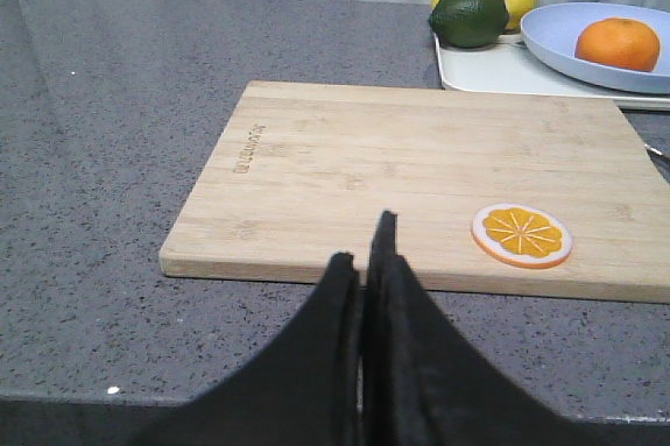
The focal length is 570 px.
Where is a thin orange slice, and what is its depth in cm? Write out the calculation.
Position in the image: (519, 234)
Edge pixels: (472, 223), (571, 248)
Apparent span = sqrt((571 - 472)^2 + (248 - 223)^2) = 102 px
Real span ≈ 5.8 cm
Distance = focal length * real span / apparent span = 570 * 5.8 / 102 = 32.4 cm
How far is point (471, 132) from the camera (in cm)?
45.4
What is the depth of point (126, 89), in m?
0.54
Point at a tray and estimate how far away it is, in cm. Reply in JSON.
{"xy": [503, 68], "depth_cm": 61.2}
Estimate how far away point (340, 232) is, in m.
0.34
